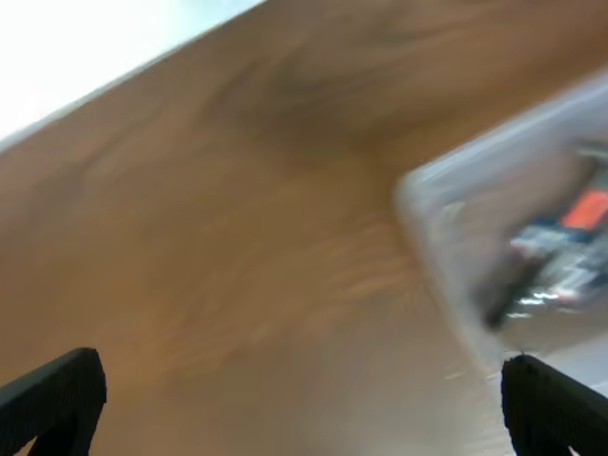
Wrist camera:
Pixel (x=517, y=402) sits 89 mm from the camera.
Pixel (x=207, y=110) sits 461 mm from the camera.
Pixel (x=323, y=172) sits 416 mm from the camera.
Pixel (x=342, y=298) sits 390 mm from the camera.
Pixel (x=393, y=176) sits 398 mm from the camera.
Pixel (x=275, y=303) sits 404 mm from the camera.
